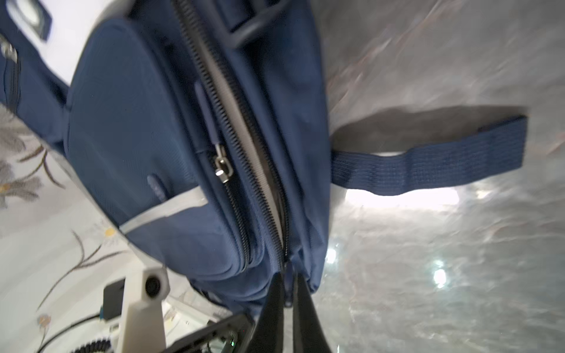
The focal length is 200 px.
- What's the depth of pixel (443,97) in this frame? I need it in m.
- Somewhere near 0.091 m.
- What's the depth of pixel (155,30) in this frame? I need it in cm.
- Maybe 9.4 cm.
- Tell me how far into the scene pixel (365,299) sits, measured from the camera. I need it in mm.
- The depth is 196 mm.
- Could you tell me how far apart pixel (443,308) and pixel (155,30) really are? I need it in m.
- Roughly 0.258 m in a straight line.
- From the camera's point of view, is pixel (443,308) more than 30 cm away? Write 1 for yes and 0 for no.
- 0
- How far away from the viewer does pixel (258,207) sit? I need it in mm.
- Somewhere near 107 mm.
